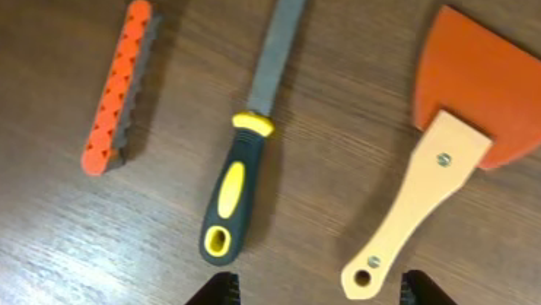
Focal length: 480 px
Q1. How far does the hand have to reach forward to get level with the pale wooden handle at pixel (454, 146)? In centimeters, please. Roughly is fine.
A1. 17 cm.

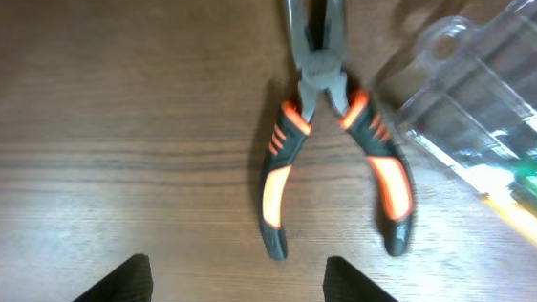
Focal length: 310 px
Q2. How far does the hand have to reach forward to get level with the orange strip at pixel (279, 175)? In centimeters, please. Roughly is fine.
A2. 7 cm.

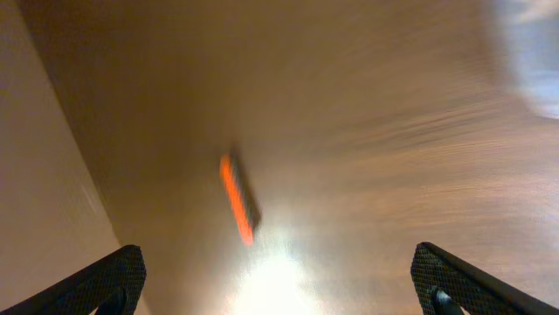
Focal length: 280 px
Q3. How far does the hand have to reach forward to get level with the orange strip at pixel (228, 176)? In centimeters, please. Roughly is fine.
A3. 29 cm.

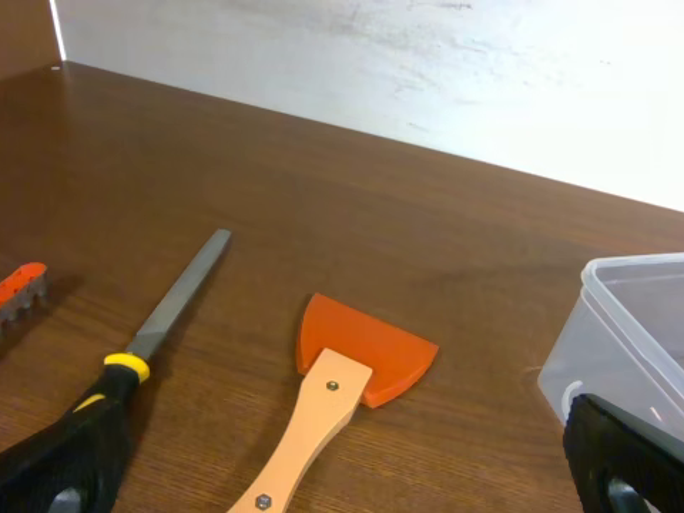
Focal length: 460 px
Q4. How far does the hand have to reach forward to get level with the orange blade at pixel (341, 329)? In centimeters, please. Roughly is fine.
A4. 20 cm.

